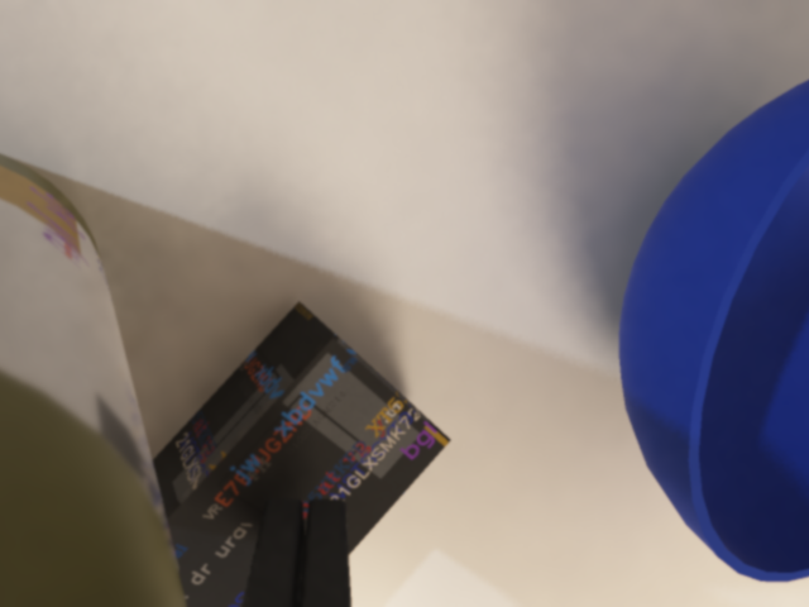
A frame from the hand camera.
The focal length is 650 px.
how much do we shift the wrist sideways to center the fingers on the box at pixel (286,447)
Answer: Lining my fingers up with the box takes a sideways move of 0.2 inches left.
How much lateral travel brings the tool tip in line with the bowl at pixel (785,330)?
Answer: Measured sideways from the fingers, the position of the bowl is 6.2 inches right.
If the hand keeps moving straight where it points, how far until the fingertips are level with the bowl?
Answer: The axial distance from the jaws to the bowl is 3.7 inches.
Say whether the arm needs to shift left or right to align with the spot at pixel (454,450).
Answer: The lateral correction needed for the spot at pixel (454,450) is to the right.
